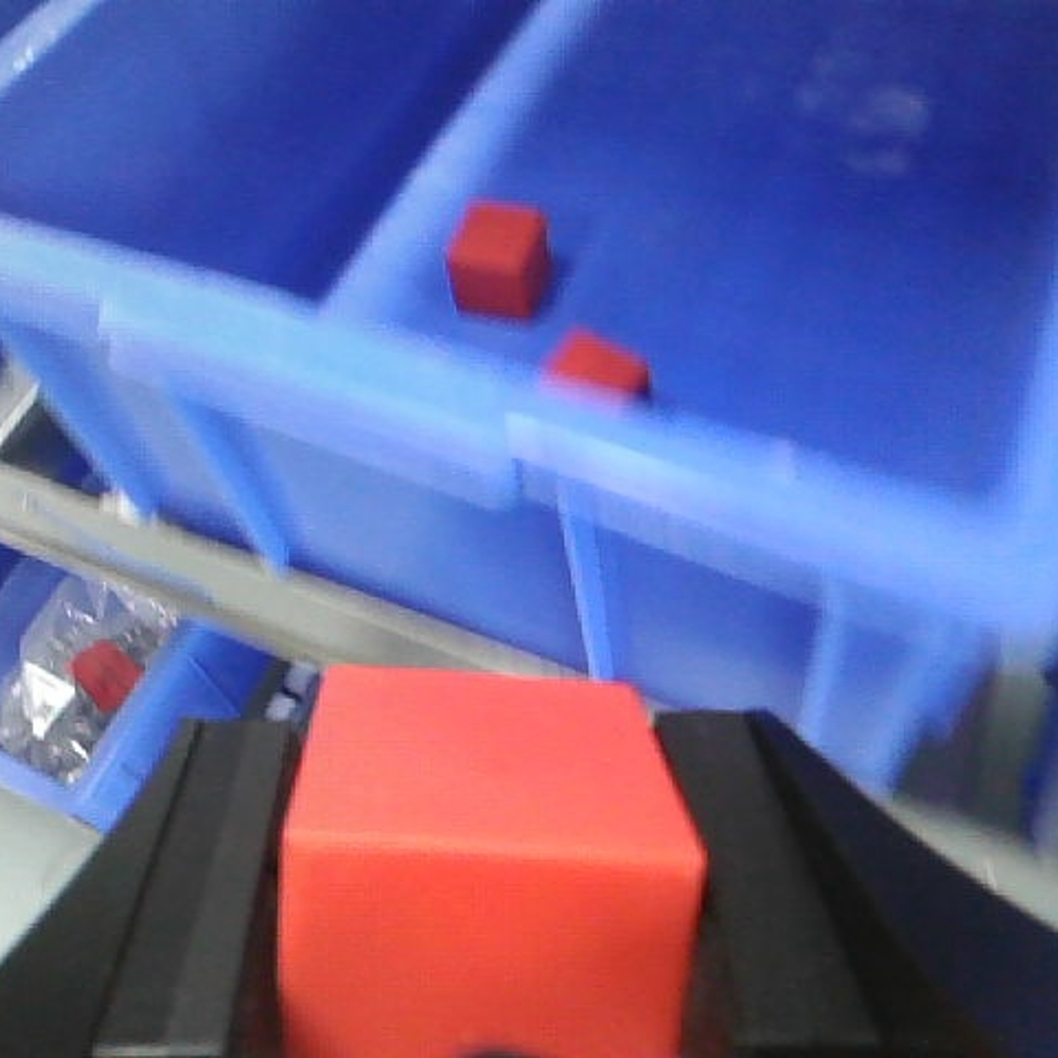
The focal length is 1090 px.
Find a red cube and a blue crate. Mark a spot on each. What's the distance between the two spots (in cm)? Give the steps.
Red cube: pixel (501, 265), depth ≈ 46.5 cm
Blue crate: pixel (873, 225), depth ≈ 49.0 cm
Difference across the image ≈ 16.9 cm
Depth difference = 49.0 - 46.5 = 2.5 cm
Distance = sqrt(difference across the image^2 + depth difference^2) = sqrt(16.9^2 + 2.5^2) = 17.1 cm
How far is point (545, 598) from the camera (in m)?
0.338
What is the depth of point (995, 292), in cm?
45.9
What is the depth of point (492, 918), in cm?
9.0
